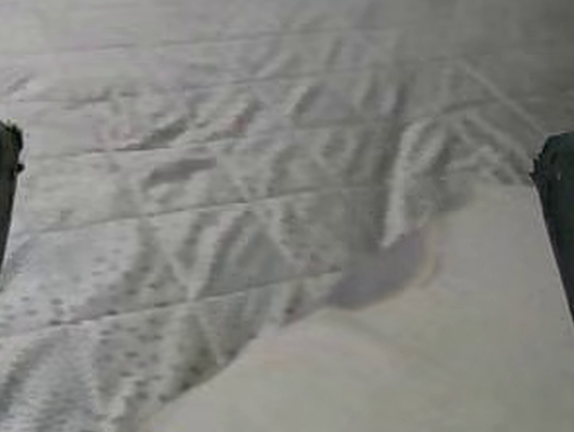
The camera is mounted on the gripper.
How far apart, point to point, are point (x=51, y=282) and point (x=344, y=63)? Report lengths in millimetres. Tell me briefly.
Point (x=51, y=282) and point (x=344, y=63) sit about 441 mm from each other.
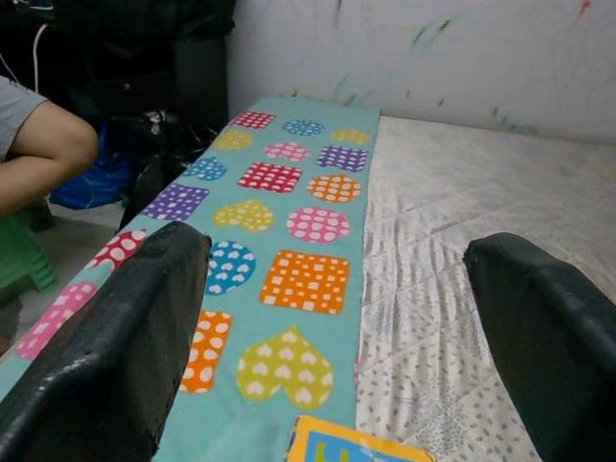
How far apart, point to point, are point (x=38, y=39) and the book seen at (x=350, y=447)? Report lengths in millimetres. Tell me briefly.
Point (x=38, y=39) and the book seen at (x=350, y=447) sit about 1223 mm from each other.
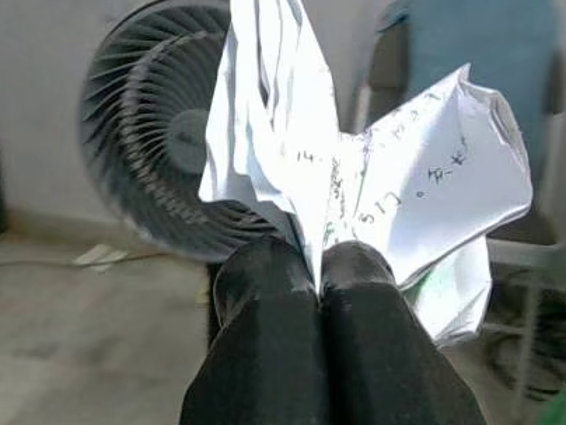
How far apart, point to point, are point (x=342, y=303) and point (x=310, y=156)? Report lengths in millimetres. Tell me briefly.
Point (x=342, y=303) and point (x=310, y=156) sit about 37 mm from each other.
